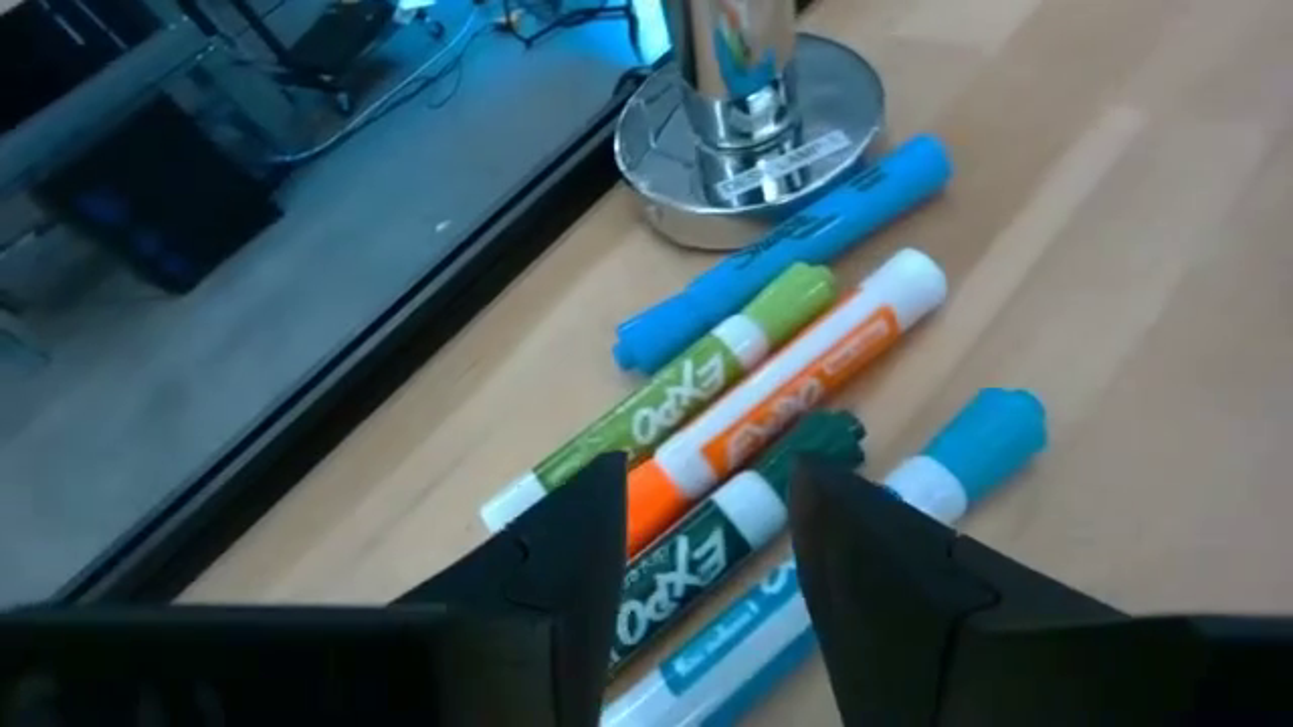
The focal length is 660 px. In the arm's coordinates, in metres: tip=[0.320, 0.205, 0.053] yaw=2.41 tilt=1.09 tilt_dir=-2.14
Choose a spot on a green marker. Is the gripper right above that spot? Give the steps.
Green marker: pixel (734, 524)
Going straight down, the gripper lands at: (764, 588)
Error right in the image ≈ -0.005 m
Error up in the image ≈ 0.016 m
Image right, in the arm's axes = (cos(yaw), sin(yaw)) = (cos(2.41), sin(2.41)) = (-0.744, 0.668)
Image up, in the arm's axes = (-sin(yaw), cos(yaw)) = (-0.668, -0.744)
Move = error right · image right + error up · image up = -0.005 · (-0.744, 0.668) + 0.016 · (-0.668, -0.744) = (-0.007, -0.015) m
Goal = tip + move = (0.320, 0.205) + (-0.007, -0.015) = (0.313, 0.190) m
Length of the move = √((-0.007)² + (-0.015)²) = 0.017 m
Lined up (within 0.02 m)? 0.017 < 0.02, so yes
